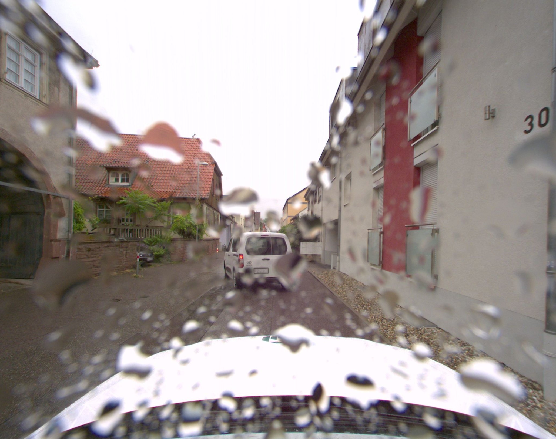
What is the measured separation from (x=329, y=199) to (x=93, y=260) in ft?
40.2

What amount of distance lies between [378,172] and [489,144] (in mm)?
4267

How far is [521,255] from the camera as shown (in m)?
3.01

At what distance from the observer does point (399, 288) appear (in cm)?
604

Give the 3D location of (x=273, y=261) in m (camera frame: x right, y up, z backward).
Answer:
(-0.14, -1.21, -7.57)

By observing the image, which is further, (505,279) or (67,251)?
(67,251)

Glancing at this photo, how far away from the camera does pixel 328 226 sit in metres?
18.4

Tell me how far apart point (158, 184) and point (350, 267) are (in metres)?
15.2

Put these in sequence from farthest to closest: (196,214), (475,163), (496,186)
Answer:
(196,214), (475,163), (496,186)

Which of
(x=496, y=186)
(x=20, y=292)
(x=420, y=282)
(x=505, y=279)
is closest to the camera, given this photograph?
(x=505, y=279)

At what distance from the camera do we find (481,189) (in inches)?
145

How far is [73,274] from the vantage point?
8411 mm

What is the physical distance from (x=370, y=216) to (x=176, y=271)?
27.6 feet

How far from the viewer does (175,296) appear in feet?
22.5

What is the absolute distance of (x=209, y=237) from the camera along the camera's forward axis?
21.2 meters

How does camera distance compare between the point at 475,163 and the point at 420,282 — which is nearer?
the point at 475,163

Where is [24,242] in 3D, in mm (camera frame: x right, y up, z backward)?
(-7418, -675, -7715)

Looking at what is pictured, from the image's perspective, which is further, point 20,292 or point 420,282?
point 20,292

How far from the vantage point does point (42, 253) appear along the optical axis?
7.76m

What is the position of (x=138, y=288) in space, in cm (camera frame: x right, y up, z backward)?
(-409, -200, -760)

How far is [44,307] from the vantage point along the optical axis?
5251 millimetres

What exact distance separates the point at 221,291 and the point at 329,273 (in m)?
5.67

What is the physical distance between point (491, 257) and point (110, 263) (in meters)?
11.5
